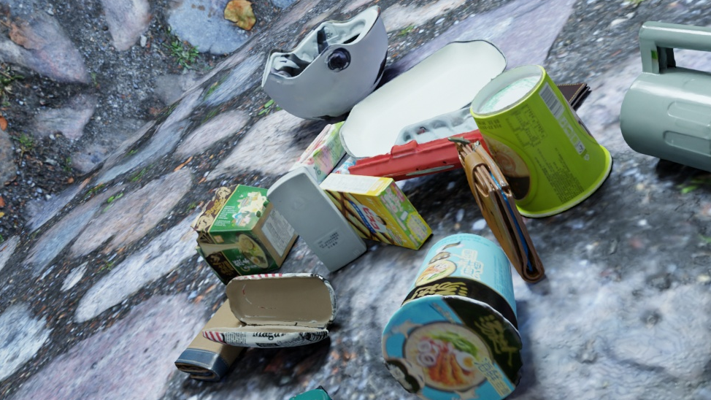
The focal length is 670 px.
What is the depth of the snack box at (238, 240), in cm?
95.4
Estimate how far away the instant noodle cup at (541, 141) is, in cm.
66.9
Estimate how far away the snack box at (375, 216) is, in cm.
79.5
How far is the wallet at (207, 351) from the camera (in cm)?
83.6
